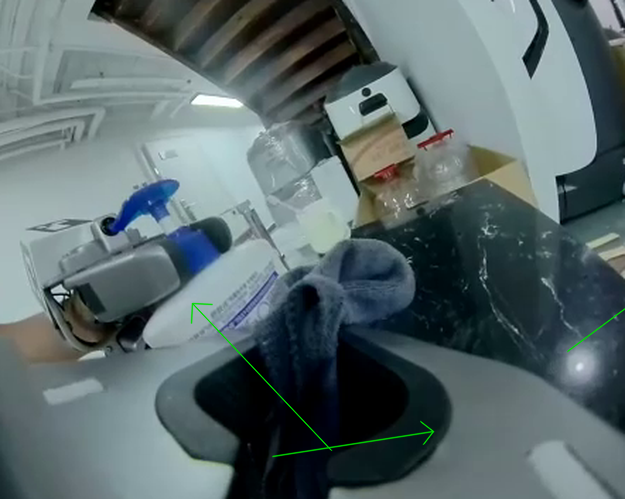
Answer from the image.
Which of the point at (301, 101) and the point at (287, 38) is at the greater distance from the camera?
point at (301, 101)

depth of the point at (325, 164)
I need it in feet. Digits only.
3.3

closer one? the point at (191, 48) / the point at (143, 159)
point at (191, 48)

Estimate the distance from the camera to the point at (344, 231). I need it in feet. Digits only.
1.3

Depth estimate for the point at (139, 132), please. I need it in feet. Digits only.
6.4

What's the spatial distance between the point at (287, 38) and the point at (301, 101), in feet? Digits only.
2.4

